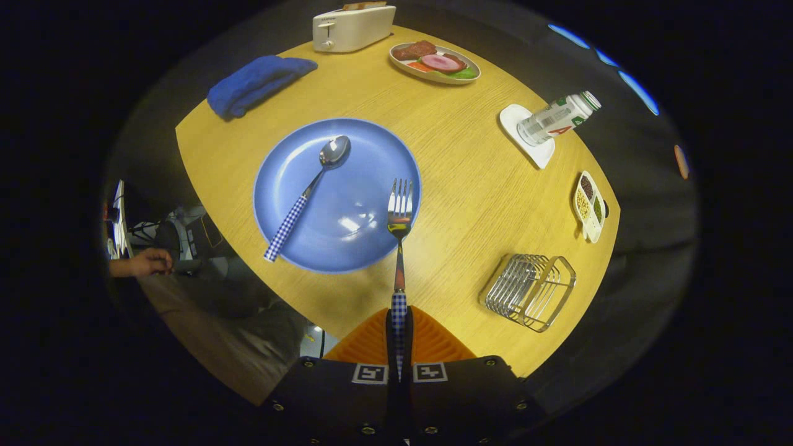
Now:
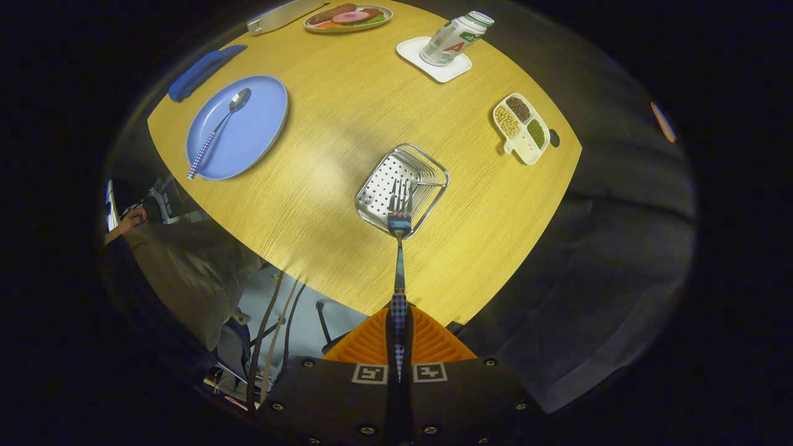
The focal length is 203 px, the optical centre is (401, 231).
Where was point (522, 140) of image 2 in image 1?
[590, 221]
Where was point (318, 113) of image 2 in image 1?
[443, 197]
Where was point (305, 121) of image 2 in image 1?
[429, 205]
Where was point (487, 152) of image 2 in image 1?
[569, 238]
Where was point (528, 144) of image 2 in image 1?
[592, 222]
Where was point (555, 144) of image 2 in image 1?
[606, 214]
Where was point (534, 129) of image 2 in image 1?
[596, 206]
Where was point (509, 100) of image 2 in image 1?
[582, 180]
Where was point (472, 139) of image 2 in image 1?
[561, 227]
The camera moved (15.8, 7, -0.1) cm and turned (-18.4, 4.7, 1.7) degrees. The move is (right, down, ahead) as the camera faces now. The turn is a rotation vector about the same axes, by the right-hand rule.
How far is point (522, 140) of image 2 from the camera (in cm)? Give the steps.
Same point in image 1: (590, 221)
Lens distortion: too large to triangulate
Estimated depth ≈ 32.0 cm
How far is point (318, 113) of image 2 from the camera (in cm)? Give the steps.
Same point in image 1: (443, 197)
Lens distortion: too large to triangulate
Estimated depth ≈ 23.9 cm
